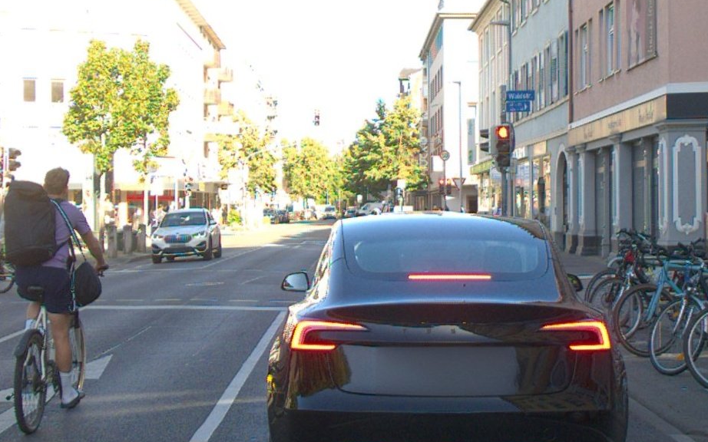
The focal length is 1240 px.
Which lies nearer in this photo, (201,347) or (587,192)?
(201,347)

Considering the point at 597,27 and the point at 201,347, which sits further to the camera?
the point at 597,27

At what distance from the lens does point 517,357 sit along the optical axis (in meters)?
5.59

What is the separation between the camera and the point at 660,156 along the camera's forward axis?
1086 inches

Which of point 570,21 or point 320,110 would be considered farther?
point 320,110

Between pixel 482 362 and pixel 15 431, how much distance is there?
370 cm

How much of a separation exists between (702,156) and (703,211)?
1.15 m

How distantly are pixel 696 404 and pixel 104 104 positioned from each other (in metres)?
37.4

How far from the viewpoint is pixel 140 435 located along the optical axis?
8.38 meters

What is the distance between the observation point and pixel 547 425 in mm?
5719

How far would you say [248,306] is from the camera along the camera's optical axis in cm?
1870

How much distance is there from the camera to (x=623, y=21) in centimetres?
3190

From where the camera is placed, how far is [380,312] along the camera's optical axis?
18.4 ft

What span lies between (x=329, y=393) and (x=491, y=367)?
2.50 ft

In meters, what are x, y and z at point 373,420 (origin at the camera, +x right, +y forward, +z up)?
(0.09, 5.72, -0.87)

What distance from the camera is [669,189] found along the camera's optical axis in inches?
1071

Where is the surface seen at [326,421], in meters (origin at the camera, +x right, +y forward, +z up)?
(-0.12, 5.77, -0.88)

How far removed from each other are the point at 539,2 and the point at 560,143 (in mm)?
6875

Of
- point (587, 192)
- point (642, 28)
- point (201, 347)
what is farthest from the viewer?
point (587, 192)

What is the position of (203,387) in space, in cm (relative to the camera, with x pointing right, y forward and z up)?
(-128, 1067, -135)

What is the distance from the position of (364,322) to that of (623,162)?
27.4 m

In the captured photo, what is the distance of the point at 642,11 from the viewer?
29599mm

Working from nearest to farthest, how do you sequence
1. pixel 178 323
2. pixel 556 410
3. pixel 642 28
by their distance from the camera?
1. pixel 556 410
2. pixel 178 323
3. pixel 642 28
